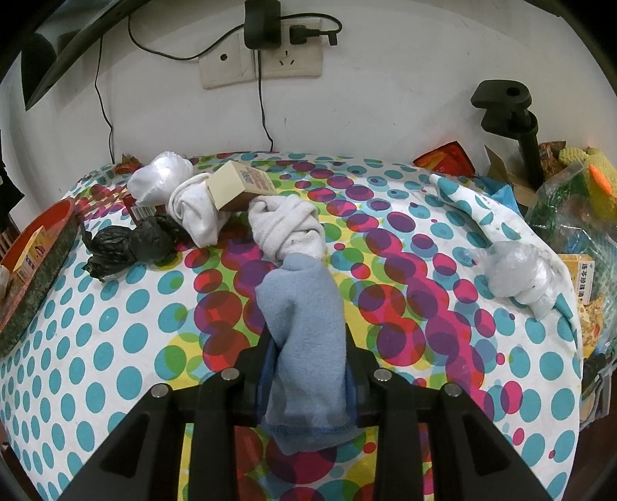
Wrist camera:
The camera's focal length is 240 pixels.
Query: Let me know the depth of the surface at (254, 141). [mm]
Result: 313 mm.
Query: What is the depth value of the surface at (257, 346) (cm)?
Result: 9.6 cm.
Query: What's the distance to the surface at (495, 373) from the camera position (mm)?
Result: 103 mm.
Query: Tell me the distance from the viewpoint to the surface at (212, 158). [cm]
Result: 32.3 cm.
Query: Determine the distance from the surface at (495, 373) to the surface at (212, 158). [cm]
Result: 41.9 cm.
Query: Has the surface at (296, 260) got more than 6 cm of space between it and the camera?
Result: Yes.
